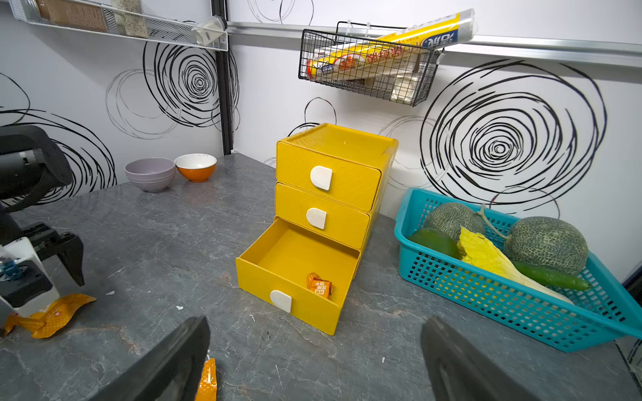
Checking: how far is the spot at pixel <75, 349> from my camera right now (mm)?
292 mm
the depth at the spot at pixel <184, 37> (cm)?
65.4 cm
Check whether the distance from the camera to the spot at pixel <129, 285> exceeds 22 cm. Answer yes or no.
Yes
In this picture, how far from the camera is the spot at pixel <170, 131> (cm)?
77.5 cm
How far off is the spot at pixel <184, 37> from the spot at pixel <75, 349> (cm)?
72.5 cm
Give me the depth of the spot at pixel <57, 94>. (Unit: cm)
53.8 cm
